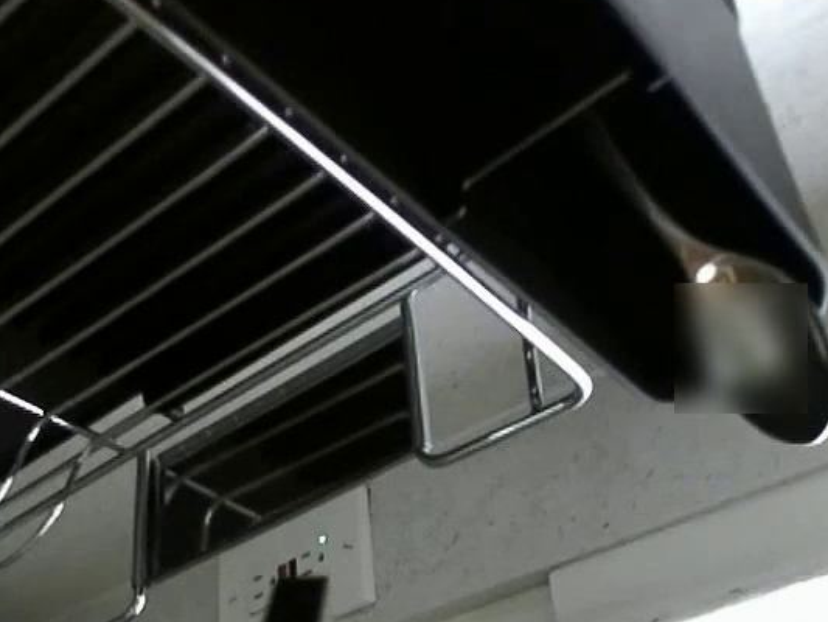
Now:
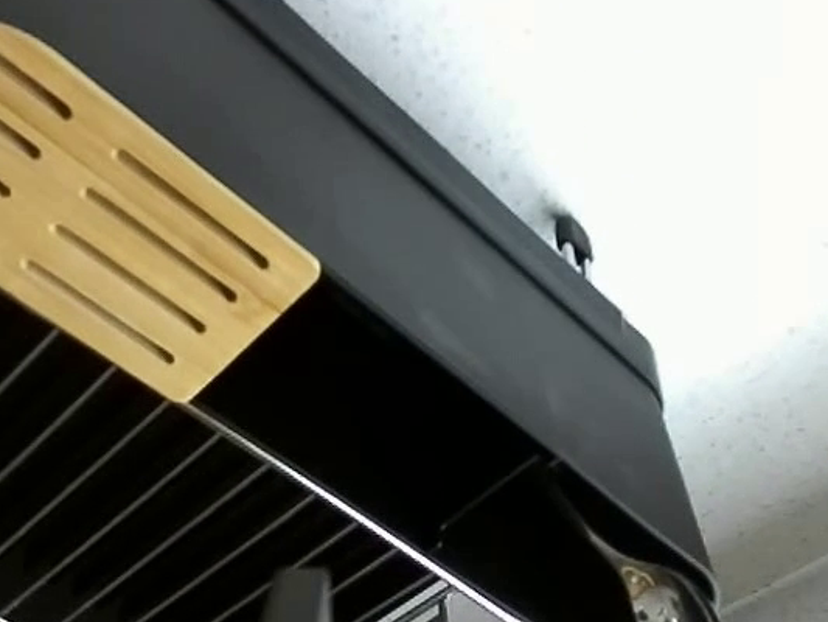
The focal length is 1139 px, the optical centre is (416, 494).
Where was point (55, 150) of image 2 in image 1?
out of view
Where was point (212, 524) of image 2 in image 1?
[103, 182]
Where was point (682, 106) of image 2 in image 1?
out of view
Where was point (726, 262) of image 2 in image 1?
out of view
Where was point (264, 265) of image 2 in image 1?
out of view
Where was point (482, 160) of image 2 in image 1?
out of view
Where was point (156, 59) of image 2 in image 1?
out of view
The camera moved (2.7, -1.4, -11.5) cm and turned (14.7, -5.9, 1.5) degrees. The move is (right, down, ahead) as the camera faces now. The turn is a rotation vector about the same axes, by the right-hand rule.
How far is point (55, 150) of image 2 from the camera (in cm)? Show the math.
Same point in image 1: out of view, so can't triangulate
Depth by eye ≈ 26.8 cm
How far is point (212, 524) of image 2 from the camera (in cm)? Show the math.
Same point in image 1: (103, 182)
Lens distortion: small
Corrected for the turn = (103, 182) rotated by (-14.7, 5.9, -1.5) degrees = (231, 492)
Parallax in y = 492 - 524 = -32 px
Pixels from centre = 492 - 494 = -2 px
Depth = (focal length * move down - pixels from centre * move ahead) / parallax = (1139 * (-1.4) - (-2) * (-11.5)) / (-32) = (-1594.6 - 23) / (-32) = -1617.6 / (-32) = 50.5 cm
